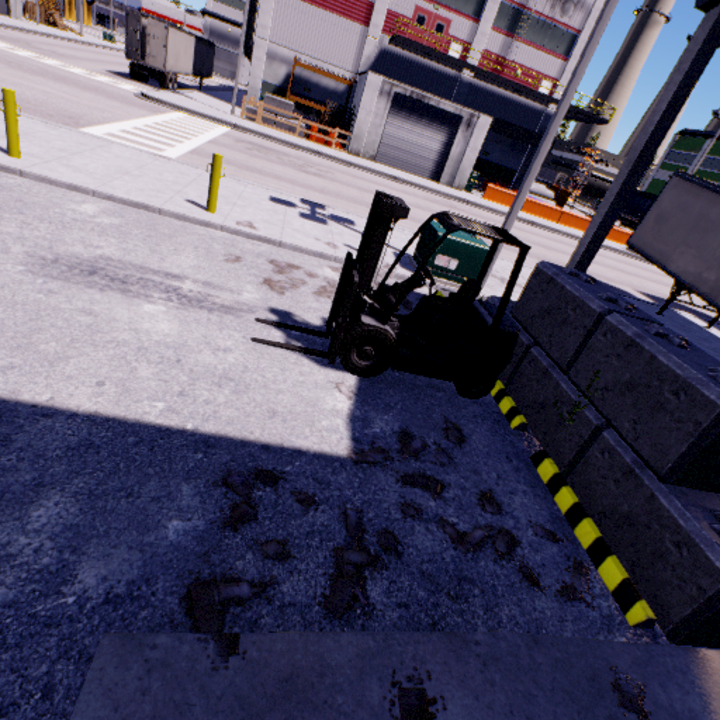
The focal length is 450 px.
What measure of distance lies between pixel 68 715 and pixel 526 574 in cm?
352

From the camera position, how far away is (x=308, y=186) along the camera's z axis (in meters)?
18.4

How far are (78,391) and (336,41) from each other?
40.2 metres

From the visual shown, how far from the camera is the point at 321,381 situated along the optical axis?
5767 mm

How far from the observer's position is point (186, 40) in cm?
3577

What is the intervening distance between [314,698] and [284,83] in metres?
42.3

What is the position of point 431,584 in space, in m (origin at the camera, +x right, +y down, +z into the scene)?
(0.58, 1.85, 3.57)

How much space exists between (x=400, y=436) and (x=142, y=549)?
2.99 m

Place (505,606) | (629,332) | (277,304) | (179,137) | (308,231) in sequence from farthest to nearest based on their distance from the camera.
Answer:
(179,137) → (308,231) → (277,304) → (629,332) → (505,606)

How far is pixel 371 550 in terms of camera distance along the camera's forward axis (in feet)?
12.1

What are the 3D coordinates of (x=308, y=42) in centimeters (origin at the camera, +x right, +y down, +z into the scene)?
(-396, -2390, 3608)

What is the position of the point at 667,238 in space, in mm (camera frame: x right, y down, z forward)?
(10826, -4208, 16442)

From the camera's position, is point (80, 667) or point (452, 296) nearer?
point (80, 667)

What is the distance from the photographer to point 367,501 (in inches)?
164

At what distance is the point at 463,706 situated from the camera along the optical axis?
8.21 feet

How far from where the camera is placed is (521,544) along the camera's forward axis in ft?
14.1

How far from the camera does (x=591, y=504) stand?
197 inches

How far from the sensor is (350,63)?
36995mm

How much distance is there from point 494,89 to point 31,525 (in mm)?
44650

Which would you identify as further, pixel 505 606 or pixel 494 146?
pixel 494 146

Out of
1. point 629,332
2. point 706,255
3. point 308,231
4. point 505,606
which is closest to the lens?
point 505,606

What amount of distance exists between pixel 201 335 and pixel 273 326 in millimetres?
1147

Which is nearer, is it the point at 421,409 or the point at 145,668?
the point at 145,668
